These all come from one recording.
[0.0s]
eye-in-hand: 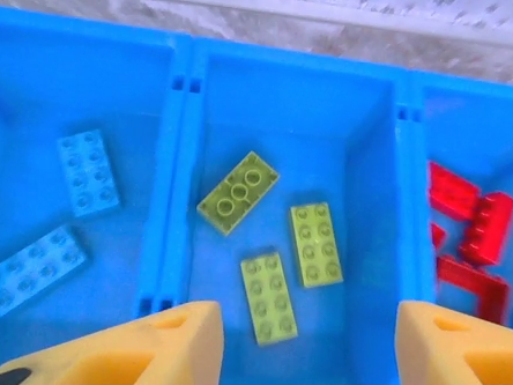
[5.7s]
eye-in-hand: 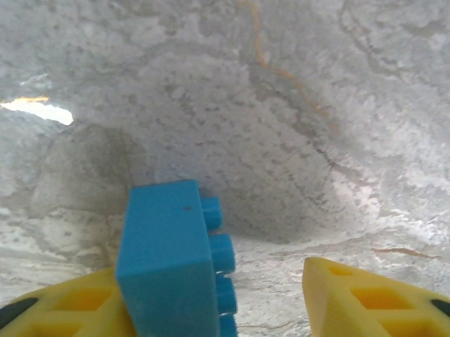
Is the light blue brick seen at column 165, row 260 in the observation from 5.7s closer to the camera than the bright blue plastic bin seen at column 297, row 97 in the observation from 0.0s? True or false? True
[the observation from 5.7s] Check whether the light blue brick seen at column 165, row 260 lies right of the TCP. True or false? False
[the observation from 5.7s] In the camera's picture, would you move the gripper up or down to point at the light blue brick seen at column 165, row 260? up
